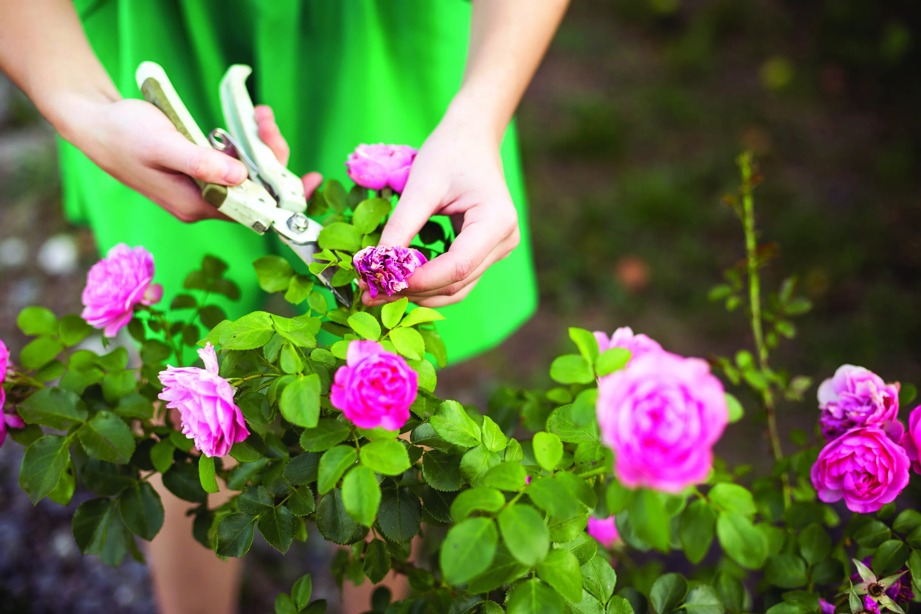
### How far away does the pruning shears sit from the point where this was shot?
55.3 cm

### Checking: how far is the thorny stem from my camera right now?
61.5 cm

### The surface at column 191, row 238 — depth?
69.1 cm

